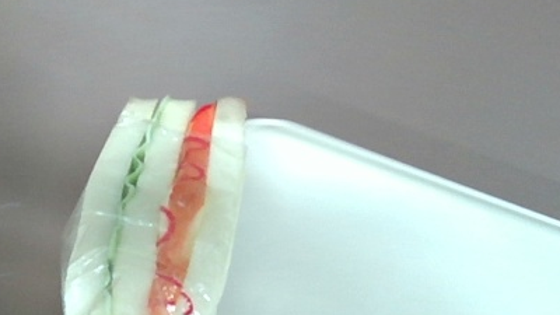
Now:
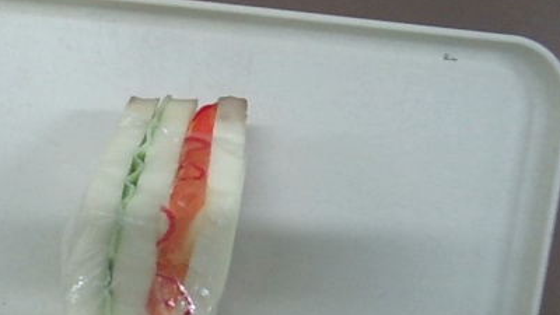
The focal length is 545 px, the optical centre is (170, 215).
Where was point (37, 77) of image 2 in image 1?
[426, 240]
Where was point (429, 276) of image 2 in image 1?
out of view
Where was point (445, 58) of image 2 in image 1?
out of view
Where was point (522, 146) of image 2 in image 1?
out of view
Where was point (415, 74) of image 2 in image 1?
out of view
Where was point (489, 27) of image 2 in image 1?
out of view
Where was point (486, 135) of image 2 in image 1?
out of view
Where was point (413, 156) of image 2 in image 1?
out of view
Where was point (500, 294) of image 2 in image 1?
out of view
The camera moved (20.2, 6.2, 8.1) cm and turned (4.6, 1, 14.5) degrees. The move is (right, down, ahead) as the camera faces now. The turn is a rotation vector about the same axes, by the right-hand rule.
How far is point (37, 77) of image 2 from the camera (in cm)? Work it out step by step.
In image 1: (426, 240)
Lens distortion: small
Without the rotation = (426, 240) rotated by (-4.6, -1, -14.5) degrees = (419, 220)
Disparity in x = 419 - 37 = 382 px
Pixels from centre = 419 - 170 = 249 px
Depth = (focal length * move right - pixels from centre * move ahead) / disparity = (545 * 20.2 - 249 * 8.1) / 382 = (11009 - 2016.9) / 382 = 8992.1 / 382 = 23.5 cm
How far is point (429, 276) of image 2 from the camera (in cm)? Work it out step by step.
In image 1: out of view, so can't triangulate
Depth ≈ 25.5 cm
